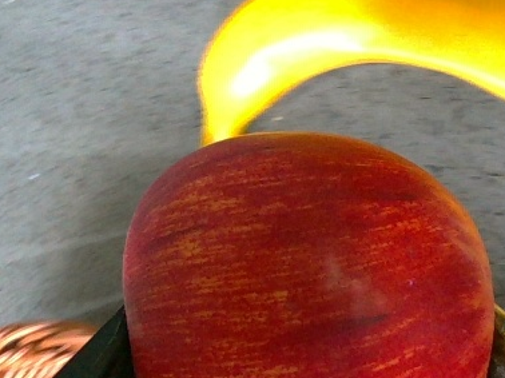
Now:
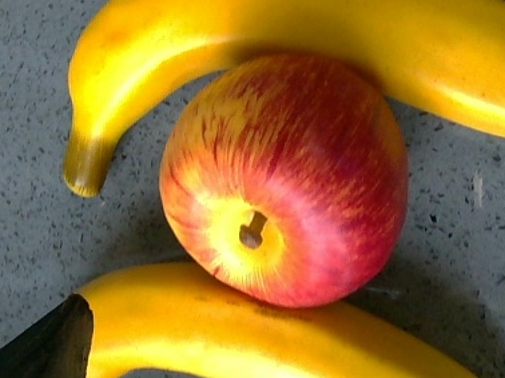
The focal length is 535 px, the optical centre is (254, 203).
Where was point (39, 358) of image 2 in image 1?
on the gripper
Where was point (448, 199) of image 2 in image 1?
out of view
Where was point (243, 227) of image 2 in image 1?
out of view
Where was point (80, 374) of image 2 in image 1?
on the gripper
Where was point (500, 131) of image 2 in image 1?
out of view
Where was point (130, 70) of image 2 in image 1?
out of view
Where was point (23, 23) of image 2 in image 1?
out of view
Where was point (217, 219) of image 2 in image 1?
out of view
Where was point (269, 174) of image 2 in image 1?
out of view
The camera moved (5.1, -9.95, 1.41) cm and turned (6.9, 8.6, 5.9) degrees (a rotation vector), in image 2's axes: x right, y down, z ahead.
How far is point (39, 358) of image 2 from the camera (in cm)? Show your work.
Same point in image 1: it moves with the camera, so can't triangulate
Depth ≈ 8.0 cm
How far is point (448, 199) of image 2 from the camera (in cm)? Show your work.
Same point in image 1: out of view, so can't triangulate
Depth ≈ 18.8 cm
